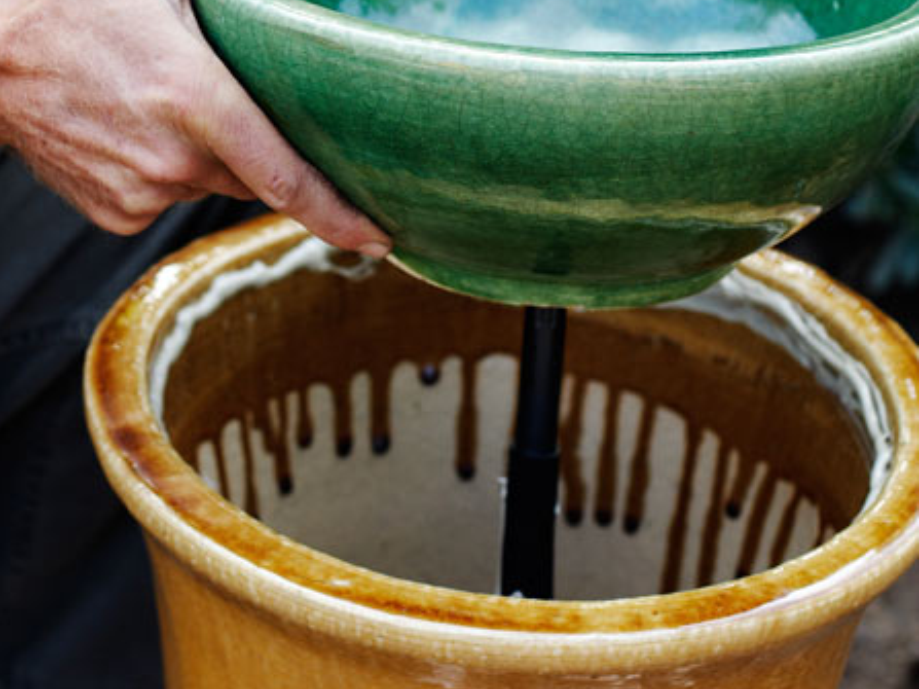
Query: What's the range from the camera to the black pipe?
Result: 4.3 feet or so.
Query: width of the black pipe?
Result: Around 0.1 feet across.
